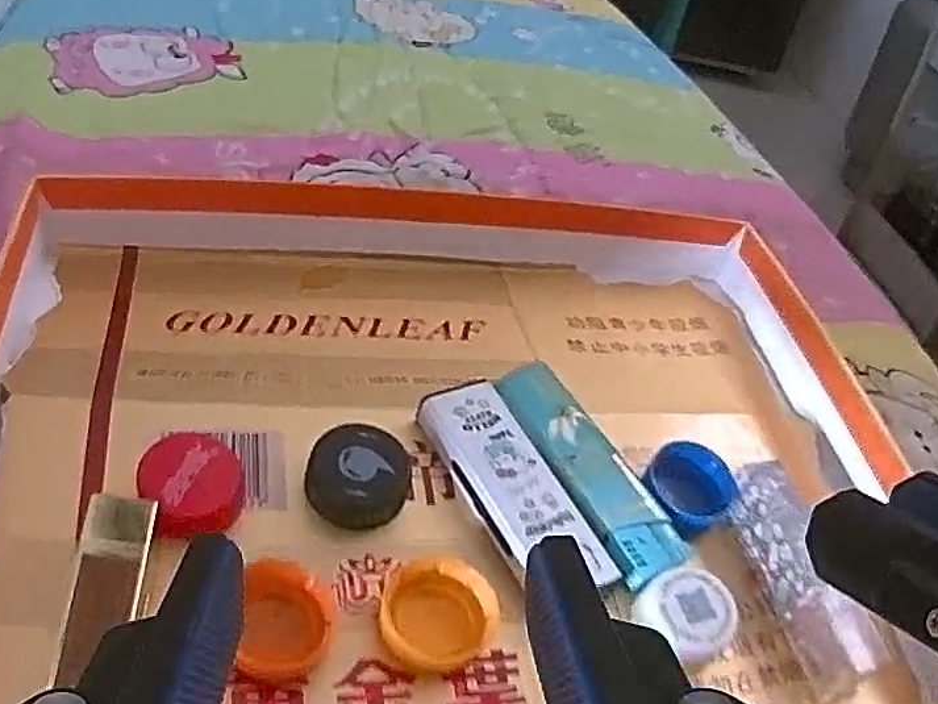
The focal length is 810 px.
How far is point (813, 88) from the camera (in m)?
2.11
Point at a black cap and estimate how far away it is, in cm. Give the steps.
Pixel: (357, 479)
Endpoints: (349, 528), (366, 424)
Size in the image = sqrt((366 - 349)^2 + (528 - 424)^2) = 105 px
True size: about 3.1 cm
Depth = focal length * true size / size in the image = 810 * 3.1 / 105 = 23.9 cm
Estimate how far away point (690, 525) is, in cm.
23.4
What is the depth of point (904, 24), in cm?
146.5
